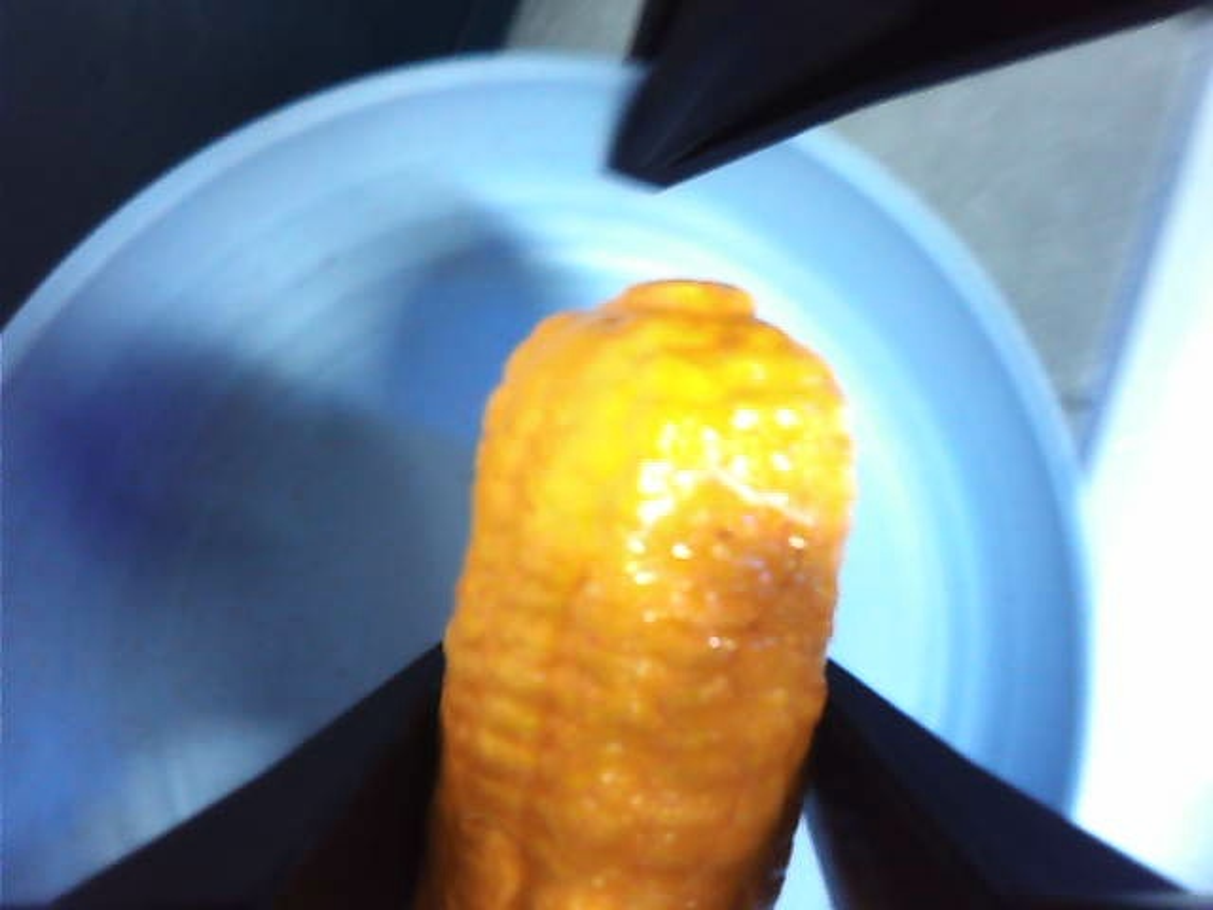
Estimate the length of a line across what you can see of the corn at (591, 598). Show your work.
Real size: about 4.0 cm
Endpoints: (462, 580), (829, 632)
Size in pixels = sqrt((829 - 462)^2 + (632 - 580)^2) = 371 px
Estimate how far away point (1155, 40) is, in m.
0.289
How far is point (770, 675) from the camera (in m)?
0.086
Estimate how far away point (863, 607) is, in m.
0.216
